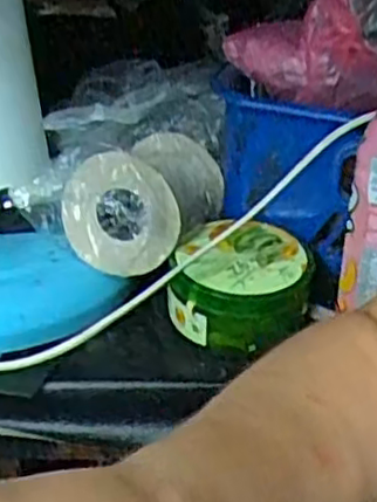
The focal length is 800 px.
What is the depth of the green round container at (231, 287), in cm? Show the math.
Endpoints: (166, 287), (311, 287)
Physical span: about 10.7 cm
Apparent span = 311 - 166 = 145 px
Depth = focal length * physical span / apparent span = 800 * 10.7 / 145 = 59.0 cm
